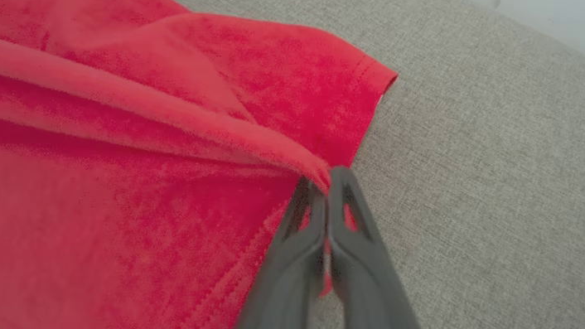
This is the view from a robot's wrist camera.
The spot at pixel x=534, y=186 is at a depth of 17 cm.
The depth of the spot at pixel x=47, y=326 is 13 cm.
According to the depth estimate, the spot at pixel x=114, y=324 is 13 cm from the camera.
